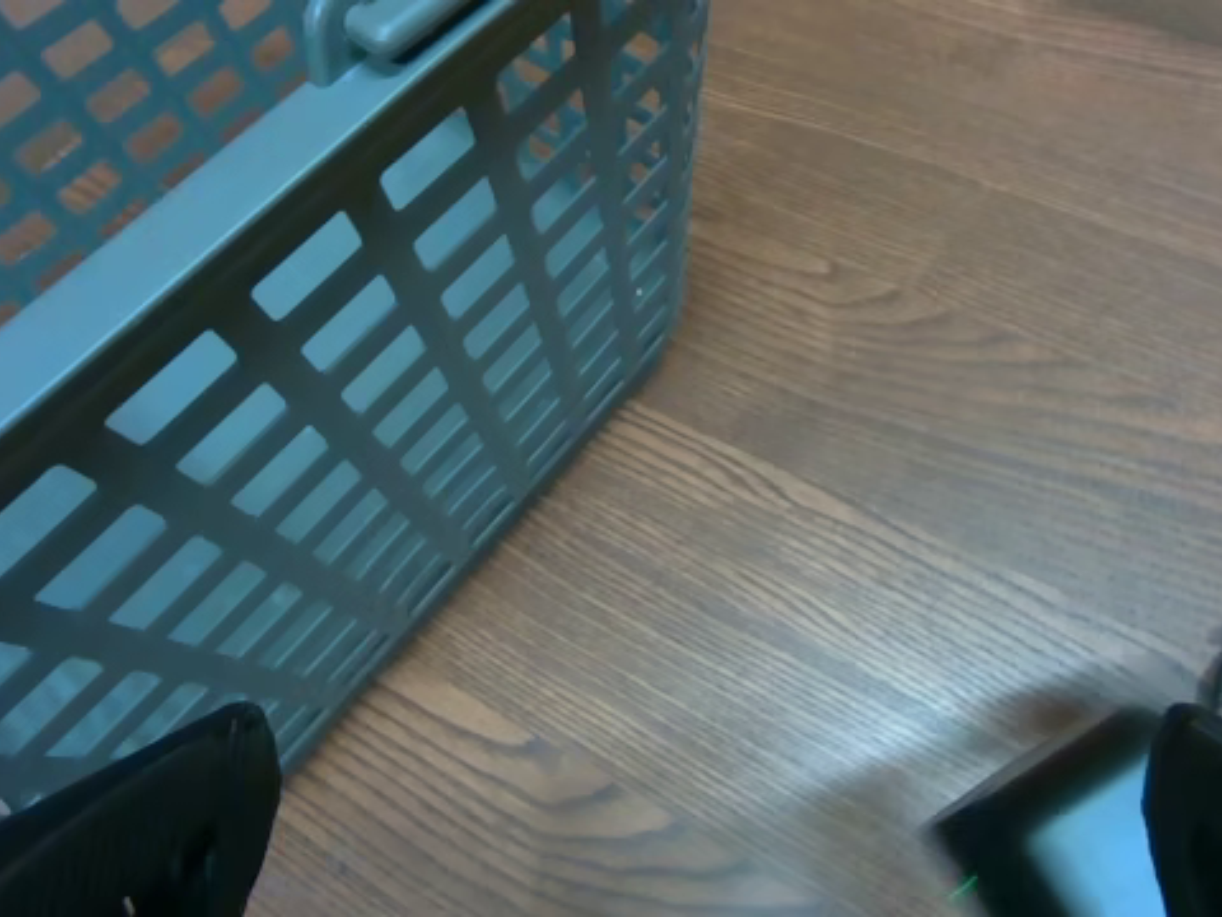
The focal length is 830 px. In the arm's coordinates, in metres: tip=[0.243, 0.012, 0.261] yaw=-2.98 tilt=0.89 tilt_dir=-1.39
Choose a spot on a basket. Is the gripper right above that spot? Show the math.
Basket: pixel (253, 431)
Going straight down, the gripper lands at: (704, 818)
Error right in the image ≈ -0.102 m
Error up in the image ≈ 0.075 m
Image right, in the arm's axes = (cos(yaw), sin(yaw)) = (cos(-2.98), sin(-2.98)) = (-0.987, -0.161)
Image up, in the arm's axes = (-sin(yaw), cos(yaw)) = (0.161, -0.987)
Move = error right * image right + error up * image up = -0.102 * (-0.987, -0.161) + 0.075 * (0.161, -0.987) = (0.113, -0.058) m
Target = tip + move = (0.243, 0.012) + (0.113, -0.058) = (0.356, -0.046) m
Length of the move = sqrt(0.113^2 + (-0.058)^2) = 0.127 m
Lined up (within 0.02 m)? 0.127 >= 0.02, so no
